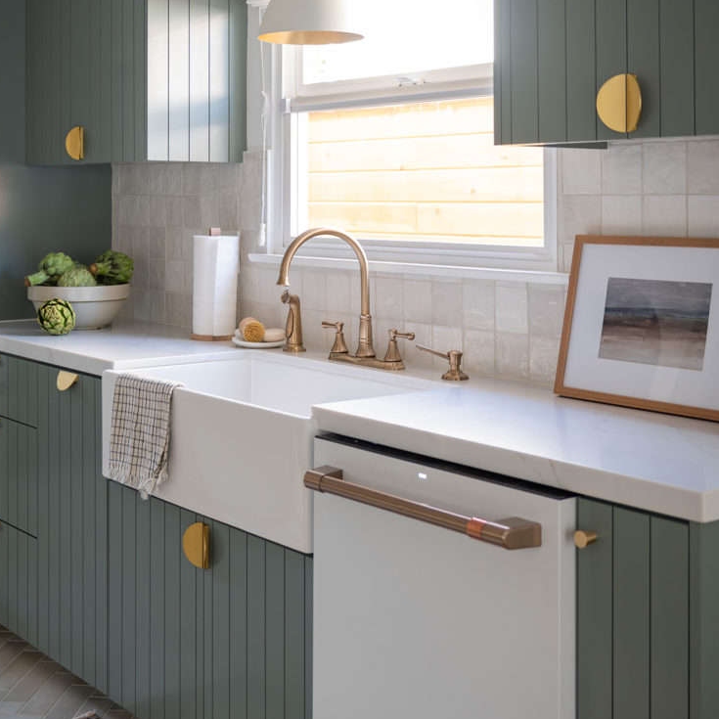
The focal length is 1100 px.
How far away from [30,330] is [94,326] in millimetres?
200

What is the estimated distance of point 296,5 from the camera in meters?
2.48

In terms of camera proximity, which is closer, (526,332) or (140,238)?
(526,332)

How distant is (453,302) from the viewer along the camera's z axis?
2691 millimetres

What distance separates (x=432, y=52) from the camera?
9.17 feet

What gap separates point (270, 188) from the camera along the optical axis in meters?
3.30

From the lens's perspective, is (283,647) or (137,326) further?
(137,326)

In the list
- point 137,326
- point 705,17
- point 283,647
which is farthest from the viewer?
point 137,326

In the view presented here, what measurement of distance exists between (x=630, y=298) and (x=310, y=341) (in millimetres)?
1162

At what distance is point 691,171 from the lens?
2.14 m

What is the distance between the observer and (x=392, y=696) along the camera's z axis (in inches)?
75.5

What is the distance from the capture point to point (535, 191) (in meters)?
2.59

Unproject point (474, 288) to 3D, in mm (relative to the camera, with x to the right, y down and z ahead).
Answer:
(275, -170, 2636)

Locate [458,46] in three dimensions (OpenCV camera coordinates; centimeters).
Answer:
(24, -77, 273)

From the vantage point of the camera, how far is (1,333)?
11.2 ft

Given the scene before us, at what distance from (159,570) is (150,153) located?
1236mm

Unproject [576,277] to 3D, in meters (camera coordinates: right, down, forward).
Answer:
(0.45, -0.17, 2.31)

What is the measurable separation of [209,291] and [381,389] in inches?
33.2

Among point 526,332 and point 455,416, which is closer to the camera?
point 455,416

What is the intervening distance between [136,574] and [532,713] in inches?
52.1

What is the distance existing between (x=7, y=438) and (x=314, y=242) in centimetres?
109

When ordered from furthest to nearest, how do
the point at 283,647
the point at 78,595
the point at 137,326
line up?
the point at 137,326 → the point at 78,595 → the point at 283,647

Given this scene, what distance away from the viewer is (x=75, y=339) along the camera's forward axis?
325 centimetres
